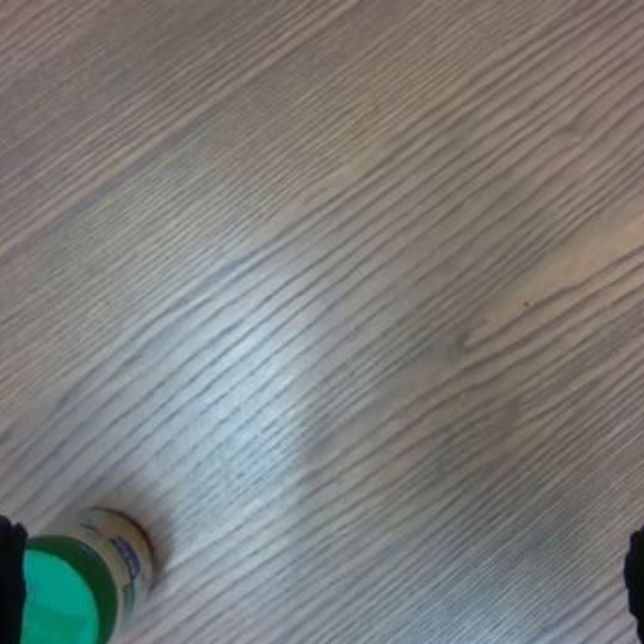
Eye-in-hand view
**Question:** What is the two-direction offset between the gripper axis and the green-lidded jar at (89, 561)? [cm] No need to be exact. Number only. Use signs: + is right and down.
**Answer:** [-12, 14]

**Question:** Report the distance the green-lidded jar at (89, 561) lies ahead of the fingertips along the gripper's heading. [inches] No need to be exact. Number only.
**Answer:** 5

